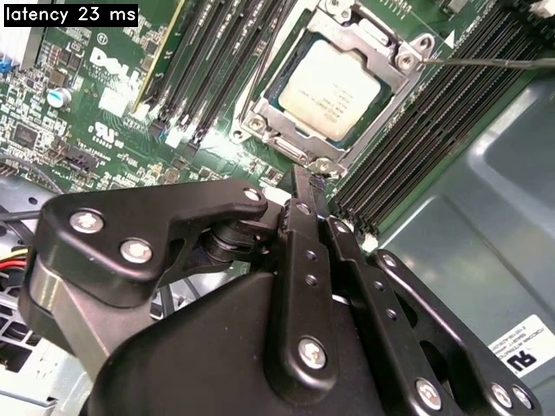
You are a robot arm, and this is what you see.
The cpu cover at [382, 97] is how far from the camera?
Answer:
18.6 cm
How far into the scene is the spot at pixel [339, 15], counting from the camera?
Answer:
16.4 cm
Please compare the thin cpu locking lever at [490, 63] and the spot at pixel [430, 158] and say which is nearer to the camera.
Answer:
the thin cpu locking lever at [490, 63]
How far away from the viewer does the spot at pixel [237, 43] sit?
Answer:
17.1 cm
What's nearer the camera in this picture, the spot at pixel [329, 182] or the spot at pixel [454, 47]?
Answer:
the spot at pixel [454, 47]
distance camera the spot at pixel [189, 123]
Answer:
18.6 cm
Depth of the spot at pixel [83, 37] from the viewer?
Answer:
17.0 cm
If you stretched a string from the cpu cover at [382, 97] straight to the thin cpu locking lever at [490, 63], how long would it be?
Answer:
5.8 cm
